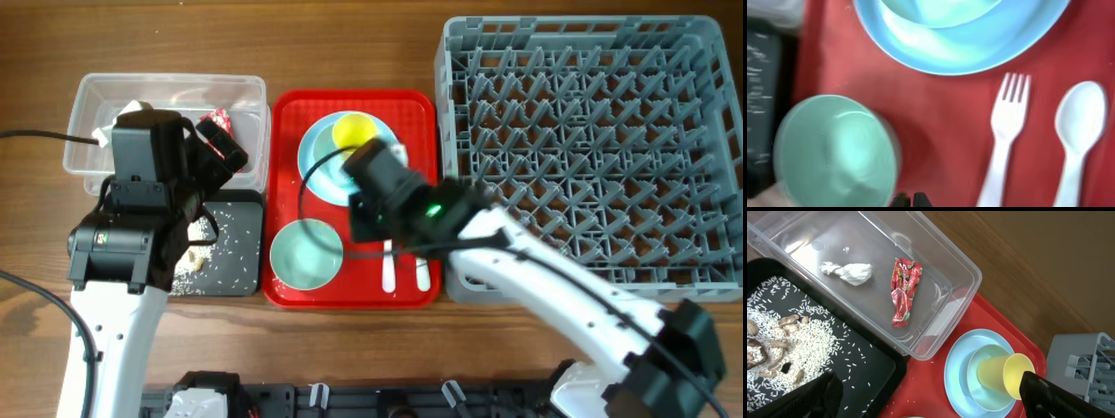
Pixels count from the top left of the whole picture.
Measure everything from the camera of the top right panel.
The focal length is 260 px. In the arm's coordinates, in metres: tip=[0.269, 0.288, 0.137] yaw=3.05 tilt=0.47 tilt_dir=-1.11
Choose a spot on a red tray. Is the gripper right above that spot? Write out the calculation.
Red tray: at (928, 118)
Where the gripper would land: (952, 142)
Error right in the image ≈ -0.022 m
Error up in the image ≈ 0.021 m
Image right, in the arm's axes = (cos(yaw), sin(yaw)) = (cos(3.05), sin(3.05)) = (-0.996, 0.091)
Image up, in the arm's axes = (-sin(yaw), cos(yaw)) = (-0.091, -0.996)
Move = error right × image right + error up × image up = -0.022 × (-0.996, 0.091) + 0.021 × (-0.091, -0.996) = (0.020, -0.023) m
Goal = tip + move = (0.269, 0.288) + (0.020, -0.023) = (0.289, 0.265) m
Length of the move = √(0.020² + (-0.023)²) = 0.030 m
Lined up (within 0.02 m)? 0.030 ≥ 0.02, so no
